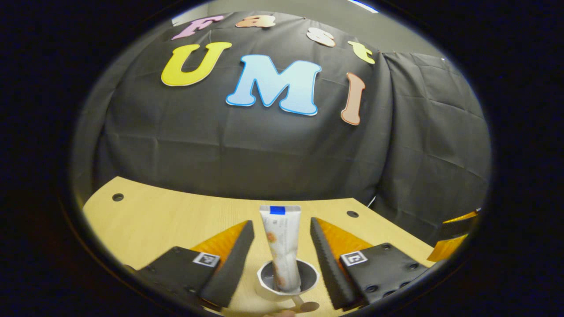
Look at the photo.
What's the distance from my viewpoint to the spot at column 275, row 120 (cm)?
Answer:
~59.1 centimeters
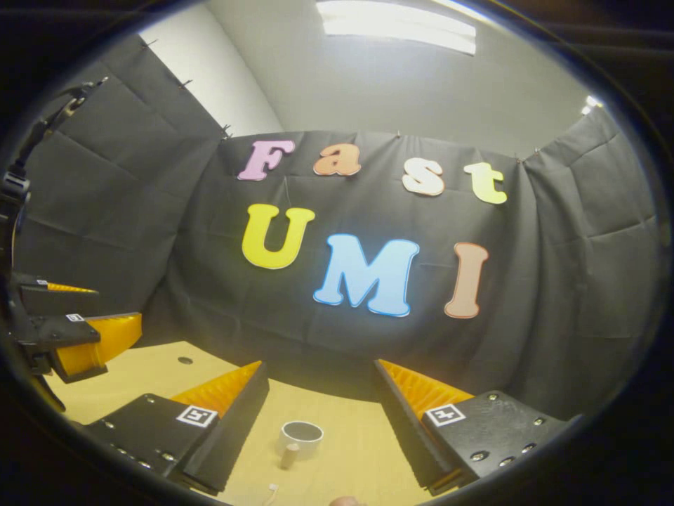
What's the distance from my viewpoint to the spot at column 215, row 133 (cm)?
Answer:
~115.5 centimeters
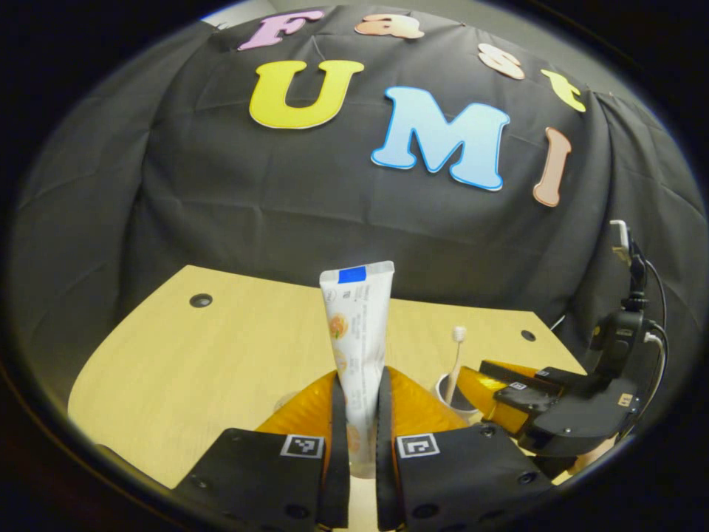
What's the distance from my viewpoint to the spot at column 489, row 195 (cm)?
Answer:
~63.9 centimeters
